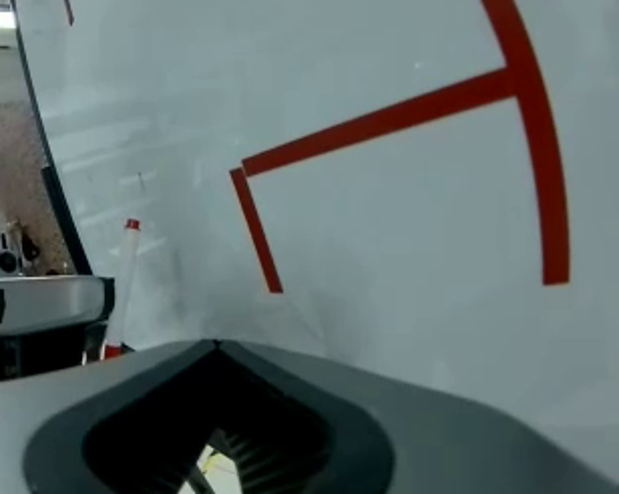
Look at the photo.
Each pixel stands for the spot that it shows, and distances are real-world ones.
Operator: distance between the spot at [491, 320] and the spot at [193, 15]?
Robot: 21.5 cm
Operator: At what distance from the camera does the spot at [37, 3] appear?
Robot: 20.0 cm
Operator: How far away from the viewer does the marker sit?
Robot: 15.2 cm
